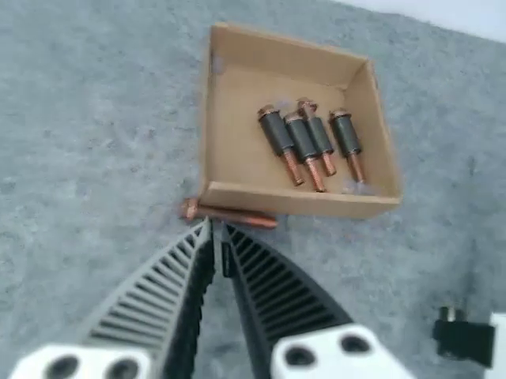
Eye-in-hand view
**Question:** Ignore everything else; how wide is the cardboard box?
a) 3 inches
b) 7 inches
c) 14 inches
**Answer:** b)

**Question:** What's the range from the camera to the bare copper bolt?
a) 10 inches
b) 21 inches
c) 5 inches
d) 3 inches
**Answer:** a)

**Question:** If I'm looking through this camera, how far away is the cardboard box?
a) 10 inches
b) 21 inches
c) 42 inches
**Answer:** a)

